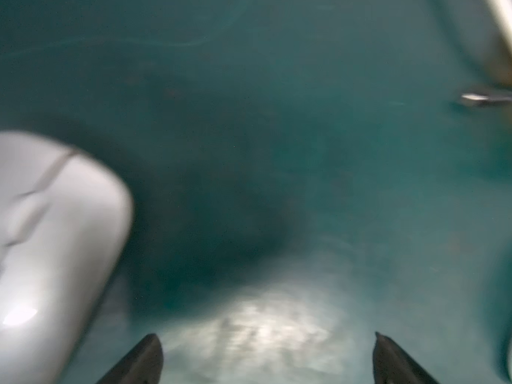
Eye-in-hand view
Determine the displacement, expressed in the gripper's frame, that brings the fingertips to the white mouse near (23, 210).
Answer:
left: 76 millimetres, up: 53 millimetres, forward: 7 millimetres
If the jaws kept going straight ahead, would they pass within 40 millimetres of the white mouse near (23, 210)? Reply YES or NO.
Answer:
NO
